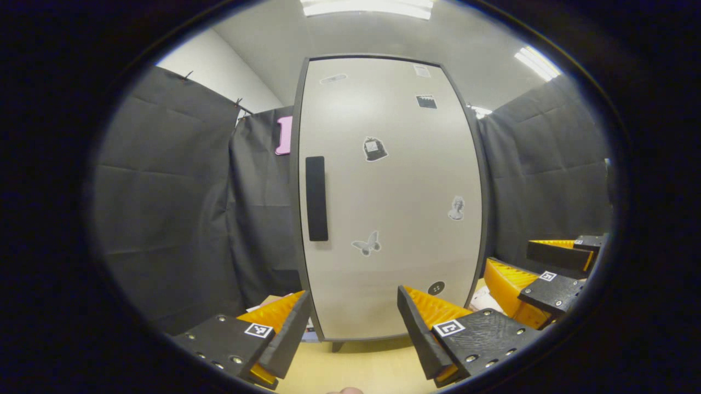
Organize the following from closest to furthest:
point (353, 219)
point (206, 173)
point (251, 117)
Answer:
point (353, 219) < point (206, 173) < point (251, 117)

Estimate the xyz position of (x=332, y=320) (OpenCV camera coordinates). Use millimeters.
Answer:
(-39, 310, 306)

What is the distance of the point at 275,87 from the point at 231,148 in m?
1.966

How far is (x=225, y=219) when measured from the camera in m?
0.887

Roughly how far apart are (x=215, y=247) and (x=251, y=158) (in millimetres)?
679

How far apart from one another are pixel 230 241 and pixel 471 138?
4.175 ft

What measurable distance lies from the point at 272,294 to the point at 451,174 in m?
1.175

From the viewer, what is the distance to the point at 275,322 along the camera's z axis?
0.258 ft

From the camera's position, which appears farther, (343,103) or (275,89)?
(275,89)

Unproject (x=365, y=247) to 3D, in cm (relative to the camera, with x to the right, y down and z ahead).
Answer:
(2.7, 9.8, 30.2)

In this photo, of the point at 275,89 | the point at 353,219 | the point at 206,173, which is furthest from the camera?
the point at 275,89

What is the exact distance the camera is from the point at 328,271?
302mm

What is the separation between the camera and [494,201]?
94.7 cm

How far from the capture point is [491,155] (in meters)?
0.958

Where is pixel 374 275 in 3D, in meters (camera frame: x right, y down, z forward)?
(0.046, 0.164, 0.303)

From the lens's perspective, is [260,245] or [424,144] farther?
[260,245]

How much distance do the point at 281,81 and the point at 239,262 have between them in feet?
9.041

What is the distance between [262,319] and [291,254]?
2.993ft

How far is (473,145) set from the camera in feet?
1.020

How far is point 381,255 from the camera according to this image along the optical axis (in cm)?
30.2

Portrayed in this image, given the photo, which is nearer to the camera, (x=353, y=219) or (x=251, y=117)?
(x=353, y=219)

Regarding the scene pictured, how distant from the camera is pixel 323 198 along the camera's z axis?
0.276 metres

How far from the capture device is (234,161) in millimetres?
964
